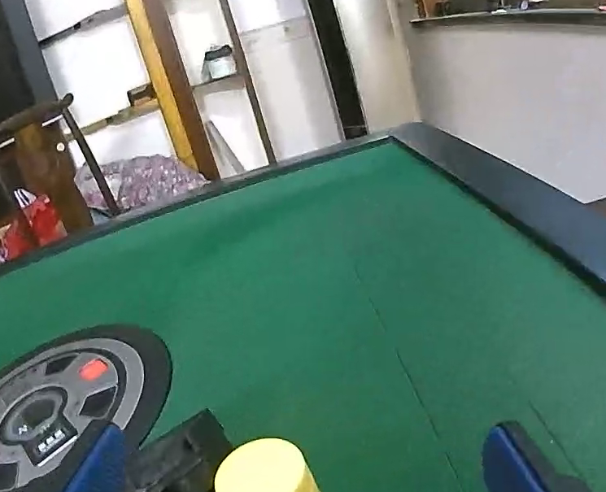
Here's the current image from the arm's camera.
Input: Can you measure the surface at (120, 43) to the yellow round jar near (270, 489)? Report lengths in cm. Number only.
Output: 222.8
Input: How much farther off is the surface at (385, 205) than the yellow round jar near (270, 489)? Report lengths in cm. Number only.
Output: 30.3
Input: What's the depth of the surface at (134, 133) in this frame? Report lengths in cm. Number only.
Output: 216.4
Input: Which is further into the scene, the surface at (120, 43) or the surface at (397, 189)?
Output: surface at (120, 43)
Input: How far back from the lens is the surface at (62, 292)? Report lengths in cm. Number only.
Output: 51.3
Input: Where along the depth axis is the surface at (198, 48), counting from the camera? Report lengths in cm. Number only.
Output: 204.6
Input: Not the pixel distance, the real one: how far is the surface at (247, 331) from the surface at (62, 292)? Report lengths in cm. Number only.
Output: 28.8
